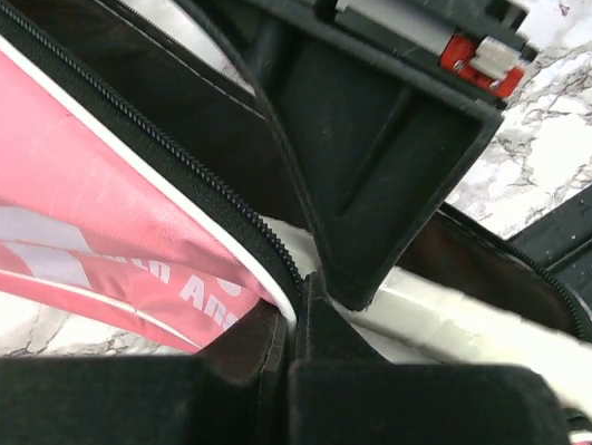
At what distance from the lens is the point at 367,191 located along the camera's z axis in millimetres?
131

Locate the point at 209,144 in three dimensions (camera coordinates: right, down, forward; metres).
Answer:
(-0.053, -0.048, 0.271)

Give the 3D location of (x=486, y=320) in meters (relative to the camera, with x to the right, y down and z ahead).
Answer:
(0.065, 0.034, 0.145)

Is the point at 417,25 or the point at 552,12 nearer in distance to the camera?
the point at 417,25

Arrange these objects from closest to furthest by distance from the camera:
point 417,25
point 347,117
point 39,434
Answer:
point 39,434 → point 417,25 → point 347,117

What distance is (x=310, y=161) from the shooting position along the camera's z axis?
0.134 metres

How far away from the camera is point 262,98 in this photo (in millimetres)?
122

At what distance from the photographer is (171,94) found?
271 mm

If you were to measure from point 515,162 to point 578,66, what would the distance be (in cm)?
7.9

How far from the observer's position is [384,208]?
5.17 inches

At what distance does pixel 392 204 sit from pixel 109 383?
0.107 metres

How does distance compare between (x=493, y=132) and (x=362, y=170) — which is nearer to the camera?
(x=493, y=132)

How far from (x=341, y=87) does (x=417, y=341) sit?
0.090 m

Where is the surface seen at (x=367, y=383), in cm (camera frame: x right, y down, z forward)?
(0.5, 1.2, 3.2)

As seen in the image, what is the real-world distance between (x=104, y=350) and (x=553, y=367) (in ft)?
0.782

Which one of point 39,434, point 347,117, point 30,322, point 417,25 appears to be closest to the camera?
point 39,434

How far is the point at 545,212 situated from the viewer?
0.275 meters

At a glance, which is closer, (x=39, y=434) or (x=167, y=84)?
(x=39, y=434)

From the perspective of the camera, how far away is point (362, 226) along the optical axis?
0.447 ft

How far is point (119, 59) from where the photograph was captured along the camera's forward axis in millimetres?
269

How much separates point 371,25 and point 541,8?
0.249m

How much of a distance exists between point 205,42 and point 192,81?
0.027 m

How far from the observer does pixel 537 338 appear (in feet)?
0.469
